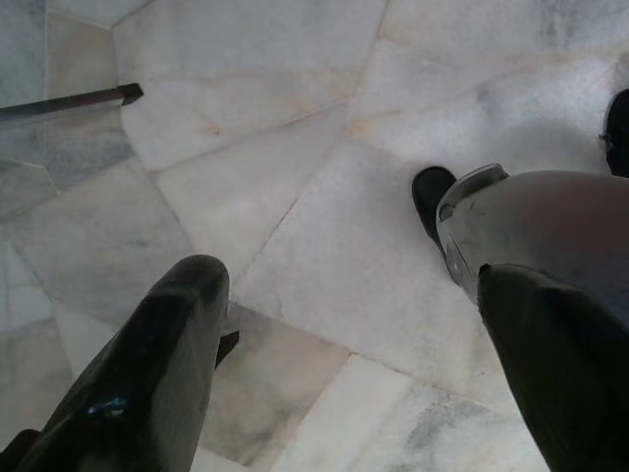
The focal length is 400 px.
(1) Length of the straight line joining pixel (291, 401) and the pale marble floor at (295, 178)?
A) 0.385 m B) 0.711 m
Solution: A) 0.385 m
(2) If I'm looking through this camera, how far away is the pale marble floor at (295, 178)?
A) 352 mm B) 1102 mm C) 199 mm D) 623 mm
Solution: D) 623 mm
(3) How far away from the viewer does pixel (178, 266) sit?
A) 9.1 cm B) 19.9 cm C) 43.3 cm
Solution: A) 9.1 cm
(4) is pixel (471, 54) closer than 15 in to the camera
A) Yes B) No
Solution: B) No
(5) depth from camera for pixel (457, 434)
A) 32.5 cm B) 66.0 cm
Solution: B) 66.0 cm
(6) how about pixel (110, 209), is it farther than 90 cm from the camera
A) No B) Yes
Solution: A) No
